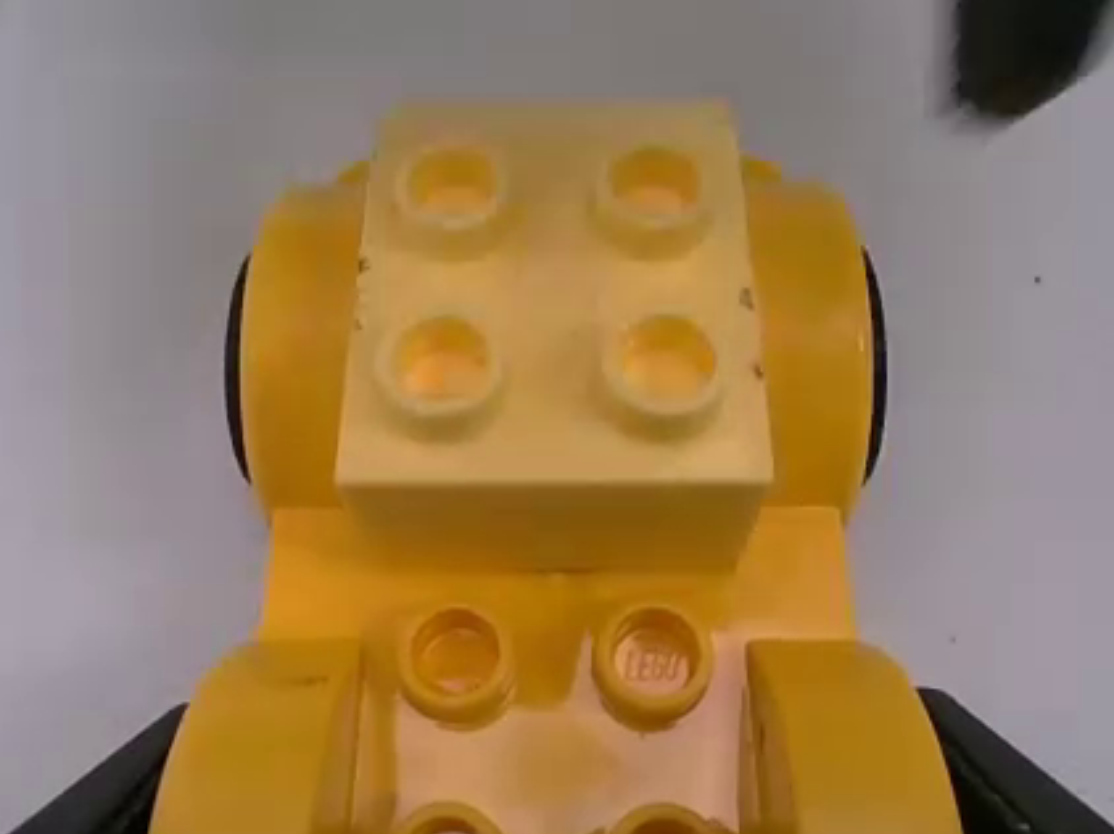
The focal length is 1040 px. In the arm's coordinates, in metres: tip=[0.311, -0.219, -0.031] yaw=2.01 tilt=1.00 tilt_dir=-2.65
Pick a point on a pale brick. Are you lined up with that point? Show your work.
Pale brick: pixel (555, 397)
Where the gripper would land if lowered straight down: (556, 756)
Error right in the picture: about 0.002 m
Error up in the picture: about 0.019 m
Picture right, in the arm's axes = (cos(yaw), sin(yaw)) = (cos(2.01), sin(2.01)) = (-0.425, 0.905)
Picture up, in the arm's axes = (-sin(yaw), cos(yaw)) = (-0.905, -0.425)
Move = error right * picture right + error up * picture up = 0.002 * (-0.425, 0.905) + 0.019 * (-0.905, -0.425) = (-0.018, -0.006) m
New position = tip + move = (0.311, -0.219) + (-0.018, -0.006) = (0.293, -0.225) m
Distance to move = sqrt((-0.018)^2 + (-0.006)^2) = 0.019 m
Lined up (within 0.02 m)? 0.019 < 0.02, so yes
